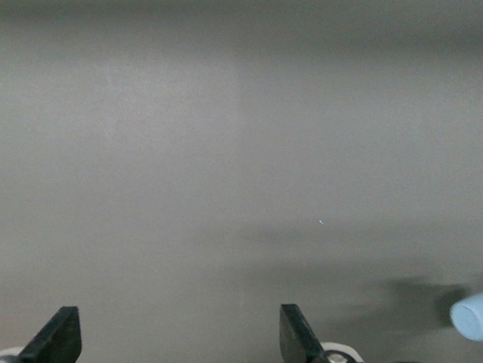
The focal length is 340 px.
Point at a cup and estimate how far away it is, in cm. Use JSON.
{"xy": [469, 316], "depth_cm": 50.6}
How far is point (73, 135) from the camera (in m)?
0.569
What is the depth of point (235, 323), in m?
0.604
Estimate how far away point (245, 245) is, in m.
0.584
